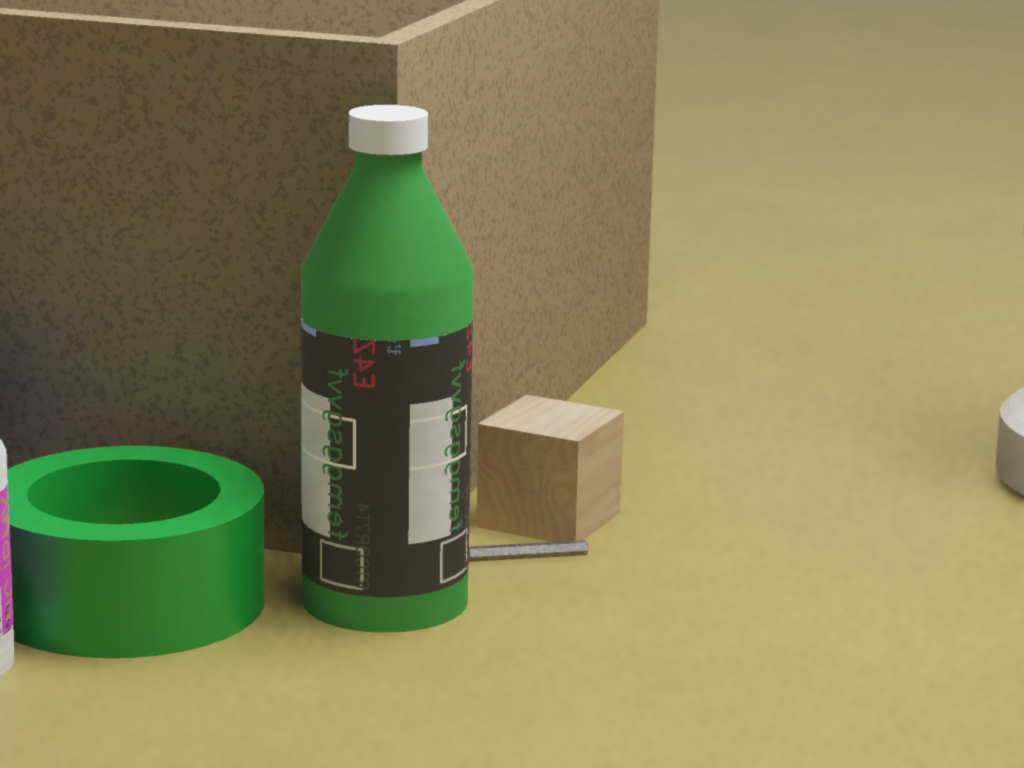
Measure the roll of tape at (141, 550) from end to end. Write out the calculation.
Physical size ≈ 9.9 cm
Endpoints: (11, 555), (263, 547)
Apparent size = sqrt((263 - 11)^2 + (555 - 547)^2) = 252 px
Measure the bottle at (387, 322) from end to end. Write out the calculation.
Physical size ≈ 20.5 cm
Endpoints: (387, 105), (387, 632)
Apparent size = 632 - 105 = 527 px
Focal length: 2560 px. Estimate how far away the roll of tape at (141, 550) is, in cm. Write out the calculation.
Depth = focal length * physical size / apparent size = 2560 * 9.9 / 252 = 100.6 cm
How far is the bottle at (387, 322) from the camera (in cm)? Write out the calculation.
Depth = focal length * physical size / apparent size = 2560 * 20.5 / 527 = 99.6 cm
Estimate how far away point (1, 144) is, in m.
1.08
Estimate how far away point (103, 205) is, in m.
1.07
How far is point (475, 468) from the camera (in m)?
1.17
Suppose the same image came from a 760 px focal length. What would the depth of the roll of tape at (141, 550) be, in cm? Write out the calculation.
Depth = focal length * physical size / apparent size = 760 * 9.9 / 252 = 29.9 cm
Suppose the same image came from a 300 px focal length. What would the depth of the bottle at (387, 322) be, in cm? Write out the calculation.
Depth = focal length * physical size / apparent size = 300 * 20.5 / 527 = 11.7 cm
